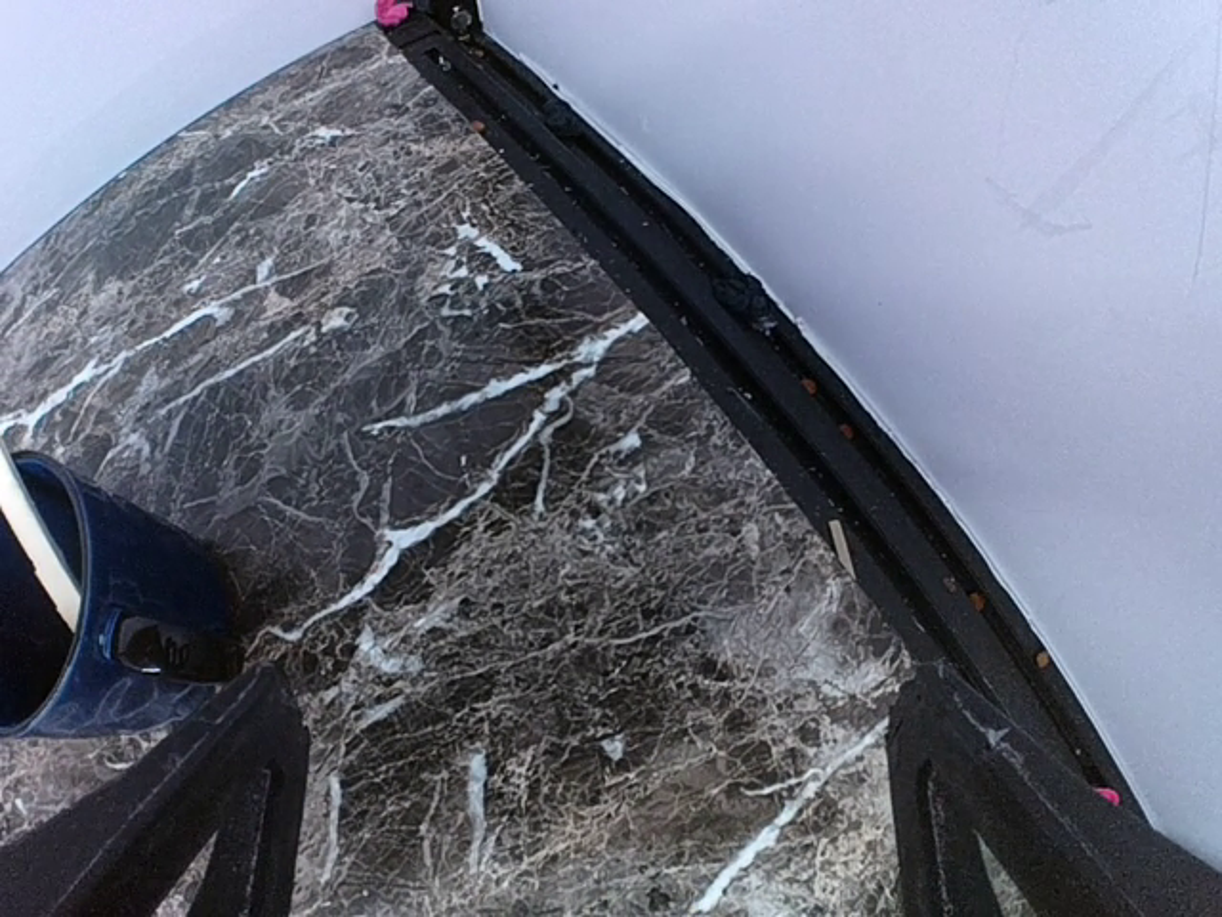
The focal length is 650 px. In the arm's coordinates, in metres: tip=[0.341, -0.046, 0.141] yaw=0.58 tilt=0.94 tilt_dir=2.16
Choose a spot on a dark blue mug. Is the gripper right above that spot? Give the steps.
Dark blue mug: pixel (149, 650)
Going straight down, the gripper lands at: (609, 687)
Gap right in the image ≈ -0.120 m
Gap up in the image ≈ 0.001 m
Image right, in the arm's axes = (cos(yaw), sin(yaw)) = (cos(0.58), sin(0.58)) = (0.836, 0.548)
Image up, in the arm's axes = (-sin(yaw), cos(yaw)) = (-0.548, 0.836)
Move = gap right × image right + gap up × image up = -0.120 × (0.836, 0.548) + 0.001 × (-0.548, 0.836) = (-0.101, -0.065) m
Target = tip + move = (0.341, -0.046) + (-0.101, -0.065) = (0.240, -0.111) m
Distance to move = √((-0.101)² + (-0.065)²) = 0.120 m
Lined up (within 0.02 m)? 0.120 ≥ 0.02, so no
